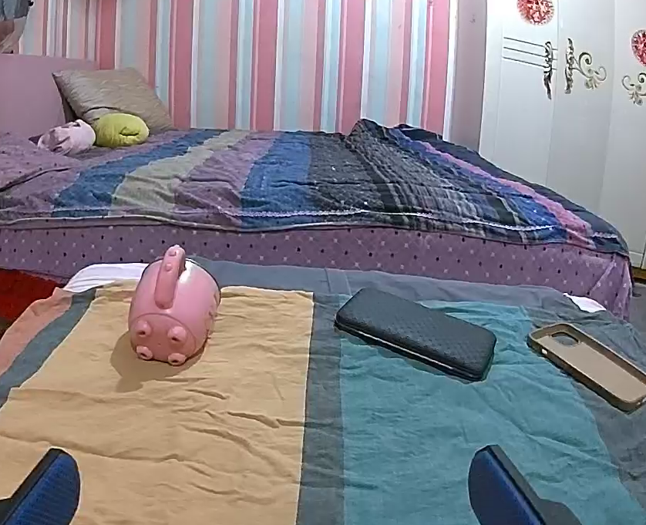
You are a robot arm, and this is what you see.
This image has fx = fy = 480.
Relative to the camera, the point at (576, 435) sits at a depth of 0.326 metres.
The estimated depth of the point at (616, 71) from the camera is 2.119 metres.
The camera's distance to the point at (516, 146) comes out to 2.276 metres.
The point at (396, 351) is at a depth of 0.431 metres.
